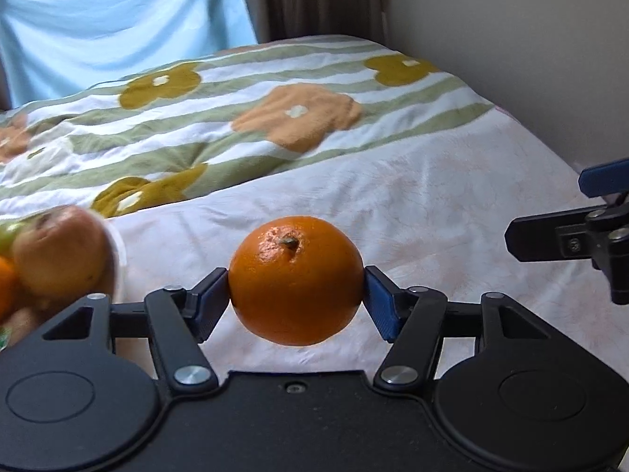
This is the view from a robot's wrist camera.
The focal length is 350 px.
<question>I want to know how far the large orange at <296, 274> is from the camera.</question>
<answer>around 12.3 cm</answer>
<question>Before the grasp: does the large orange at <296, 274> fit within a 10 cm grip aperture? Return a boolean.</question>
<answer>true</answer>
